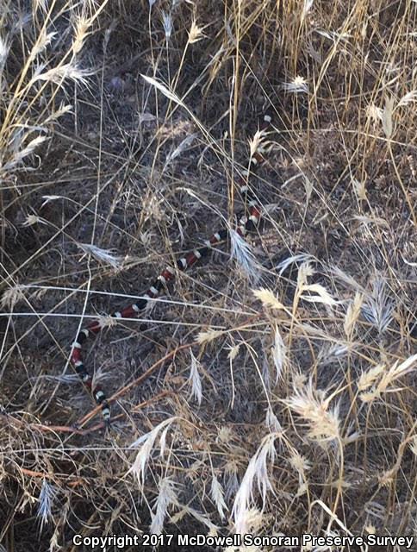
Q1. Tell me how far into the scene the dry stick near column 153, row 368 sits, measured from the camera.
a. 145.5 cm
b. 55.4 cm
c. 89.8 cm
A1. c.

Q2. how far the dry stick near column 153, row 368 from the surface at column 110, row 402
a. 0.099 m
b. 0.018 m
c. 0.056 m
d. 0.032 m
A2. c.

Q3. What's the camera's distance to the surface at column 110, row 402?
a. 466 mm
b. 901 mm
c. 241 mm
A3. b.

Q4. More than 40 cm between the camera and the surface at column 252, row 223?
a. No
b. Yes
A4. b.

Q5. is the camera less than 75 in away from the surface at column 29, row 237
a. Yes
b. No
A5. a.

